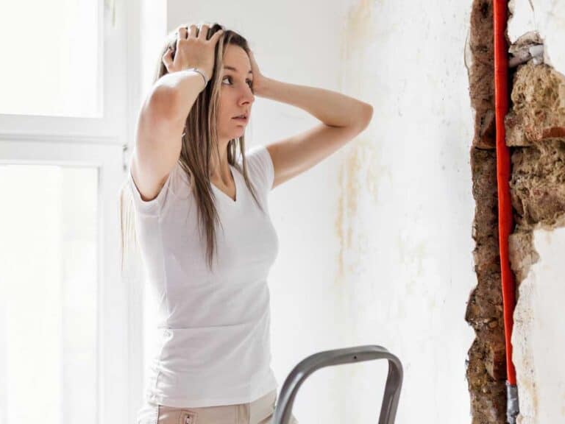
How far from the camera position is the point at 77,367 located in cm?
211

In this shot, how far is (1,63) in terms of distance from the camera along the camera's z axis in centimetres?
207

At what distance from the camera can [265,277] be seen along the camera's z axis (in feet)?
4.85

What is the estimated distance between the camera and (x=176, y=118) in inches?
48.9

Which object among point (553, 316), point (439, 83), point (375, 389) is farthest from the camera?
point (375, 389)

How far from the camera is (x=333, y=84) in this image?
2.03 metres

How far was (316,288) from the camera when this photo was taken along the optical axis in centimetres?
202

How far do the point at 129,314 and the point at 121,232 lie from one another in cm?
61

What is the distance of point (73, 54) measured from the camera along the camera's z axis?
2.15m

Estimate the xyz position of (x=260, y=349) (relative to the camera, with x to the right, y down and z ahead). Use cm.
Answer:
(-5, 30, 143)

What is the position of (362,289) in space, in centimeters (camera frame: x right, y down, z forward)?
(23, 22, 188)

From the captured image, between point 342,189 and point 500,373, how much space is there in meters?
0.84

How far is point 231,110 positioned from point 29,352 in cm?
112

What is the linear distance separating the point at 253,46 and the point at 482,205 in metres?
0.91

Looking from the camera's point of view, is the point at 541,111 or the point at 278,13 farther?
the point at 278,13

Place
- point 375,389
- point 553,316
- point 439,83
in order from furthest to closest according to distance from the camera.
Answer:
point 375,389, point 439,83, point 553,316

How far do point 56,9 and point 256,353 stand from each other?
135 cm

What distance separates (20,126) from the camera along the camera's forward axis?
201cm

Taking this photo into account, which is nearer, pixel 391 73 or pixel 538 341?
pixel 538 341

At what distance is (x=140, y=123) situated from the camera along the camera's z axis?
1256 mm

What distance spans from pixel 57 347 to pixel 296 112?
3.44 feet

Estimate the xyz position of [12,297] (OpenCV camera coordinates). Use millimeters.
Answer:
(-828, 260, 2043)
